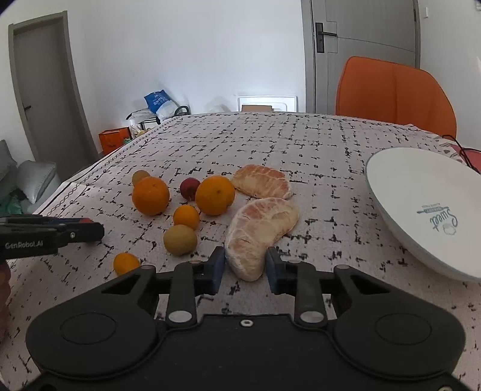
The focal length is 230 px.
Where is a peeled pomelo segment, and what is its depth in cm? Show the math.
Location: (264, 220)
Endpoints: (233, 218), (272, 245)
Apparent size = √((272 - 233)² + (245 - 218)²) = 47 px
Real size ≈ 3.1 cm
Depth = focal length × real size / apparent size = 230 × 3.1 / 47 = 15.2 cm
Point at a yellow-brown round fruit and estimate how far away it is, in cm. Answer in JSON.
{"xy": [179, 238], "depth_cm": 17.2}
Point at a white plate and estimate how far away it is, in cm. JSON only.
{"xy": [426, 197], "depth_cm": 19.9}
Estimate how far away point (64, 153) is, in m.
1.93
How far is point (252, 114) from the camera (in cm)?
49.9
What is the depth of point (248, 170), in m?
0.25
